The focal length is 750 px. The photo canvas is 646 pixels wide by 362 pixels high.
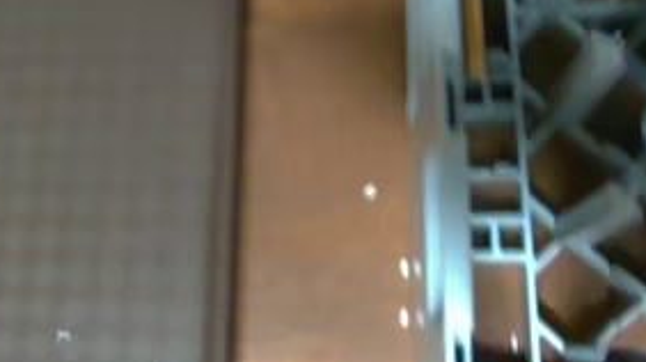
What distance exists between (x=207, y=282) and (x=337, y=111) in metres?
0.10

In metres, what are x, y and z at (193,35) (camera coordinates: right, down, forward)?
(-0.068, -0.076, 0.383)

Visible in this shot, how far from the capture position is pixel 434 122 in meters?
0.32

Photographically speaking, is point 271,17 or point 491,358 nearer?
point 491,358

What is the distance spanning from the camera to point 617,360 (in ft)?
0.32

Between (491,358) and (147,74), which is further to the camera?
(147,74)

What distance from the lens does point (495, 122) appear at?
0.35 meters

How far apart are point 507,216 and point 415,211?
0.04 m

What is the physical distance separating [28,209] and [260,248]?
12.2cm

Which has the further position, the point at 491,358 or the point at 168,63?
the point at 168,63

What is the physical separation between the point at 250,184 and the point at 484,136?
0.367 ft

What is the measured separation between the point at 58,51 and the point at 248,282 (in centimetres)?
16.3

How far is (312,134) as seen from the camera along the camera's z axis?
370mm

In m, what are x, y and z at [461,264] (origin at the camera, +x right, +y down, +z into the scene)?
(0.054, 0.033, 0.313)

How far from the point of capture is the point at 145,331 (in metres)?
0.35

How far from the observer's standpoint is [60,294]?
35.7 centimetres

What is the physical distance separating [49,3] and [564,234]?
28.6 cm

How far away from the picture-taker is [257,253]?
359 millimetres

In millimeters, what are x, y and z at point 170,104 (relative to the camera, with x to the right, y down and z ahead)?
(-79, -39, 376)

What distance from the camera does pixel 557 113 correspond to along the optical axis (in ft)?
1.08

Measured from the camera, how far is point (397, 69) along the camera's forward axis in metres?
0.38
